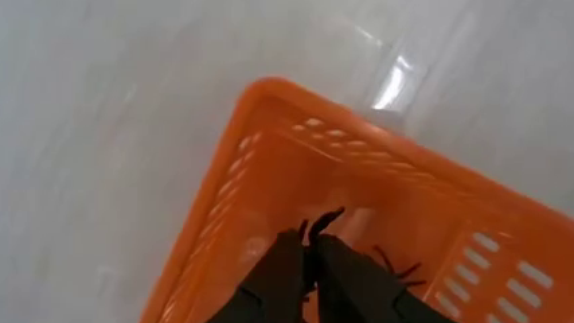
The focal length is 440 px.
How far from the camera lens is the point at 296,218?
0.16 metres

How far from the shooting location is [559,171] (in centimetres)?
17.4

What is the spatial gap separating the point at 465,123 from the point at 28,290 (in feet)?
0.60

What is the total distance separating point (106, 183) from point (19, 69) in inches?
2.01

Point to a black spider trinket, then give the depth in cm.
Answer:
[327, 217], 16.4 cm

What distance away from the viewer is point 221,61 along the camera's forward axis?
0.16m

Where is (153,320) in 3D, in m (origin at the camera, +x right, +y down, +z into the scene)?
(-0.036, 0.043, 0.114)

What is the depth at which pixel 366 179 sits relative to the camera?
0.16m

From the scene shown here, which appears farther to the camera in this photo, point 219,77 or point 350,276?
point 219,77

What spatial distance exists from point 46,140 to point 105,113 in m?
0.03

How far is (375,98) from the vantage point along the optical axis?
0.538 ft

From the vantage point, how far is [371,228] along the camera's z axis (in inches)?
6.58

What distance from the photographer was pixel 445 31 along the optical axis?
0.16 meters

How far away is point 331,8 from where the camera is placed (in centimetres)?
15.7

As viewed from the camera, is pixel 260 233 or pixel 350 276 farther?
pixel 260 233

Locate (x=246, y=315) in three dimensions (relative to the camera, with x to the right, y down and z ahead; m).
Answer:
(-0.006, 0.023, 0.065)

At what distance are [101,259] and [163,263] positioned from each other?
2.5 centimetres

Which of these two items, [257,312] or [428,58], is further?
[428,58]
